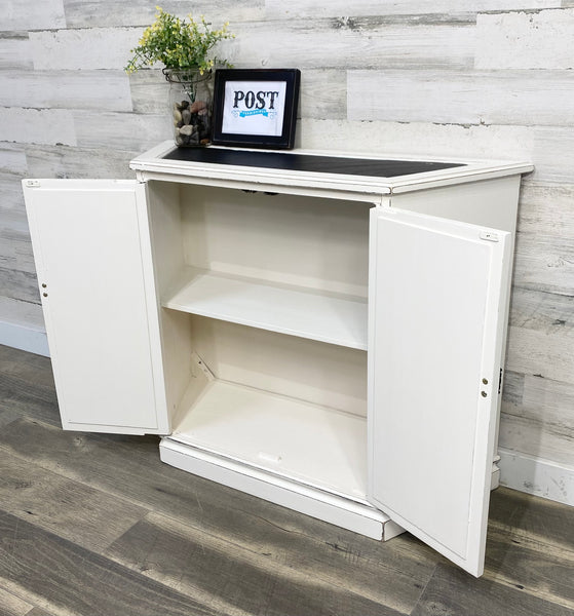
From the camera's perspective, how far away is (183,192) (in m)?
2.11

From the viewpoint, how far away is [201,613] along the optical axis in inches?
59.1

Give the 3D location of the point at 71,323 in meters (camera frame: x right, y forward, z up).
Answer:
(-0.60, 1.95, -0.04)

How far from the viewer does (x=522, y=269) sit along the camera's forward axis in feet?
5.62

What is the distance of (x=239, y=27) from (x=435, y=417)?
117 centimetres

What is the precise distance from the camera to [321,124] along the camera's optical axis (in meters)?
1.87

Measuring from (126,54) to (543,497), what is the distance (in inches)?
68.6

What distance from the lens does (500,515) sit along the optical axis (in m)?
1.78

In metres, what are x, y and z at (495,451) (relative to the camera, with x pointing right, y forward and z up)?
(0.55, 1.87, -0.38)

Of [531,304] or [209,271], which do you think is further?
[209,271]

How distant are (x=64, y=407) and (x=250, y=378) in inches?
22.4

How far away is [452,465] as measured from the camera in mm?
1419

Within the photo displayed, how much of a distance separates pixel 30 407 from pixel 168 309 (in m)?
0.76

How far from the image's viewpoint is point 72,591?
5.18ft

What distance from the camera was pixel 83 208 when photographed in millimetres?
1812

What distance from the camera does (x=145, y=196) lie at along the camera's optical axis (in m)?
1.79

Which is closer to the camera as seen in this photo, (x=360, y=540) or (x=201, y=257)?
(x=360, y=540)

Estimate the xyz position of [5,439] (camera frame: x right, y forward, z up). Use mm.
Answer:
(-879, 2207, -412)

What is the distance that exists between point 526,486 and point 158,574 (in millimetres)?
968

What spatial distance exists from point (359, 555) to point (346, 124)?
1.07m

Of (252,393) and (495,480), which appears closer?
(495,480)
